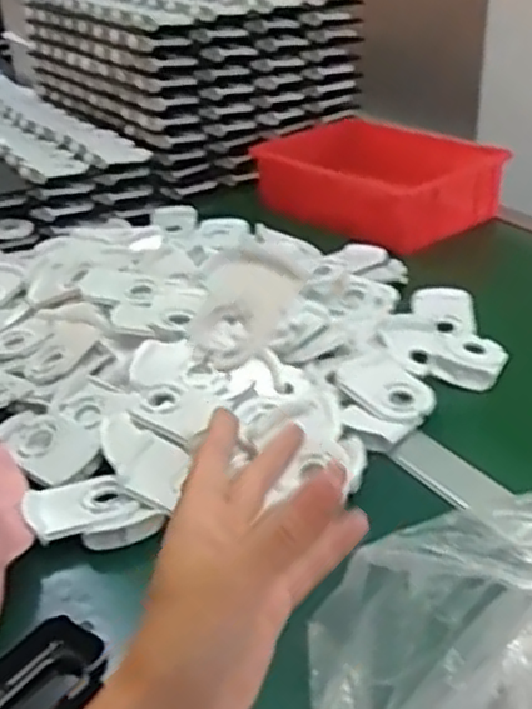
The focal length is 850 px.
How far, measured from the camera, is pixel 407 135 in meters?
1.212

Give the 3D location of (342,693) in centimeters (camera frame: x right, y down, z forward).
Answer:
(4.1, 18.4, 45.6)

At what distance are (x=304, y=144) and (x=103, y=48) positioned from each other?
0.301 meters

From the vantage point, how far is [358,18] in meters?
1.220

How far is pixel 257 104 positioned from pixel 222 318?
2.543ft

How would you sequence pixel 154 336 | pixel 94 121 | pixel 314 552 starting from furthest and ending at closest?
pixel 94 121 → pixel 154 336 → pixel 314 552

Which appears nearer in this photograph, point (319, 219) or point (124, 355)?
point (124, 355)

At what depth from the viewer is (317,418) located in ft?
2.105

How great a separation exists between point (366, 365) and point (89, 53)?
2.329ft

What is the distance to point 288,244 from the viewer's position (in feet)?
3.114

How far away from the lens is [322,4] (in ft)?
3.851

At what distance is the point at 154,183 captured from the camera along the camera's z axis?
1.184 metres

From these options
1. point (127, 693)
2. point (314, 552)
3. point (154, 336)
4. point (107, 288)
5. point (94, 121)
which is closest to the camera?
point (127, 693)

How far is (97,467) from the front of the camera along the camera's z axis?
641 mm

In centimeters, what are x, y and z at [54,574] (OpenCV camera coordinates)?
(-14.7, 15.3, 57.9)

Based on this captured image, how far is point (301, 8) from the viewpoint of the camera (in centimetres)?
115.7

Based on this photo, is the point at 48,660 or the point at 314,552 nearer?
the point at 314,552

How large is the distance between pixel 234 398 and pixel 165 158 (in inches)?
22.90

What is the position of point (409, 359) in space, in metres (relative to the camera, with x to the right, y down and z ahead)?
(0.133, 0.005, 0.789)

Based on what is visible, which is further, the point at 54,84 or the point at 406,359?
the point at 54,84

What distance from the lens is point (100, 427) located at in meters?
0.665

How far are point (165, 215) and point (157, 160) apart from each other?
90 mm

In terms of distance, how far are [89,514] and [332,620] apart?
7.68 inches
